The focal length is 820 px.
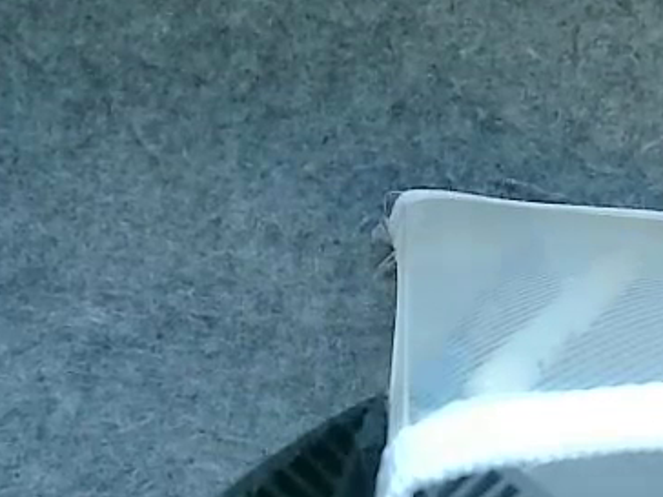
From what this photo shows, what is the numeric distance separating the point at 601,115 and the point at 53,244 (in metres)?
0.206

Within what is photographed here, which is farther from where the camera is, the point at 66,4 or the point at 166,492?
the point at 66,4

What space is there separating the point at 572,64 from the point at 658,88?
33mm

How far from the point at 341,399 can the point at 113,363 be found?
0.272 ft

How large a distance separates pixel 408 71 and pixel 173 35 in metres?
0.088

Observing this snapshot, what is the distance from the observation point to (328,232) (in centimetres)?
30.3

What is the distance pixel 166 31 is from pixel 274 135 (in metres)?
0.056

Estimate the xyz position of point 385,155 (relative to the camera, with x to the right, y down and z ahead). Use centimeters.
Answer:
(2.0, -3.4, 30.5)

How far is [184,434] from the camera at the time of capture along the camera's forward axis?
0.973ft

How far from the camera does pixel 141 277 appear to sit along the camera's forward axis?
30.7cm

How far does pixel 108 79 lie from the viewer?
1.046 ft

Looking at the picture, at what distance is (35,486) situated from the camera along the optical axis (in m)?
0.299

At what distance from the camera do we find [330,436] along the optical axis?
0.427 feet

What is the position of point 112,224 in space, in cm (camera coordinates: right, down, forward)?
(-7.9, -0.8, 31.1)

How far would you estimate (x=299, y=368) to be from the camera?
0.973 ft

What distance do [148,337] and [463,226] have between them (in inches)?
4.73

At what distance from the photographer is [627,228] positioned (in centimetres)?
28.4

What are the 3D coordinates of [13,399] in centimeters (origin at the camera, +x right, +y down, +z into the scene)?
(-11.3, 5.4, 30.4)

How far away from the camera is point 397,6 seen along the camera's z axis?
0.313 meters
